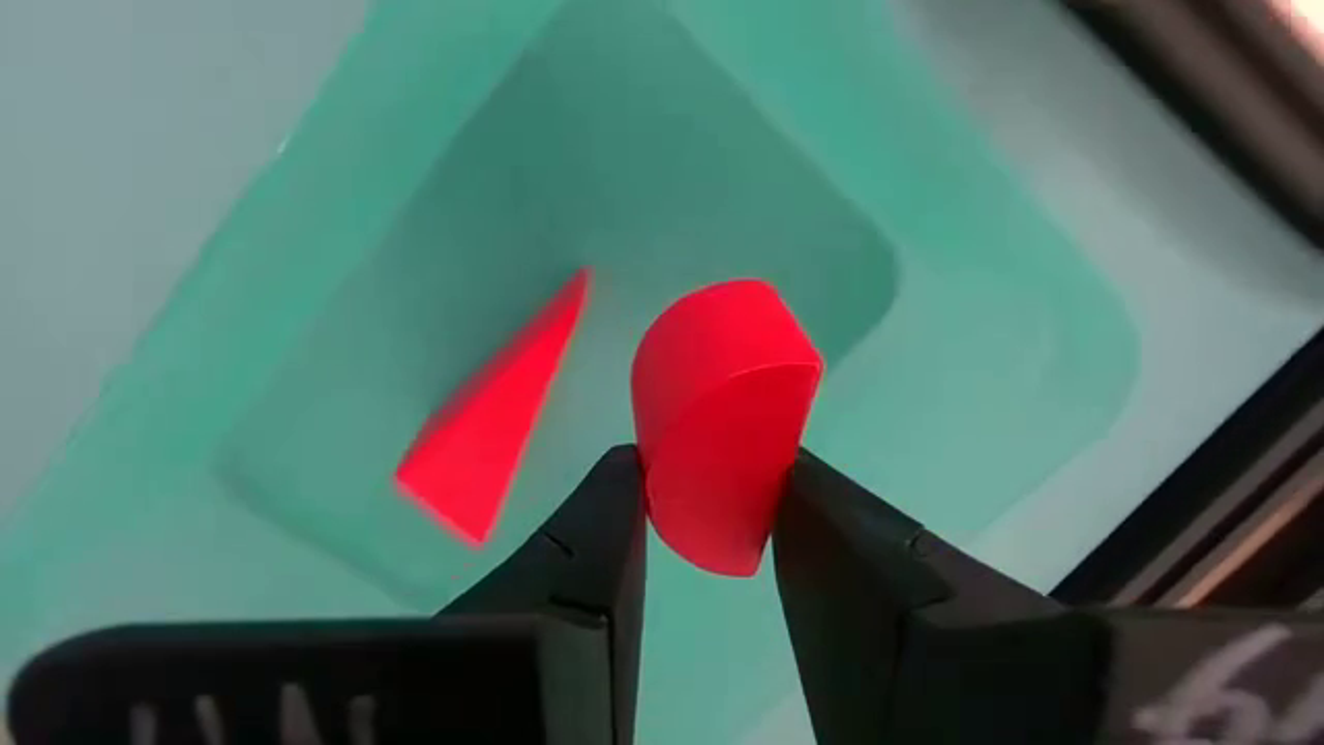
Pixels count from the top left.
How long is it, the red half-round block @ <729, 363> (centimetres)? I'd guess 4.1 centimeters.
how wide the red half-round block @ <729, 363> is (centimetres)? I'd say 2.4 centimeters.
What's the depth of the red half-round block @ <729, 363> in this frame (centimetres)? 8.7 centimeters.
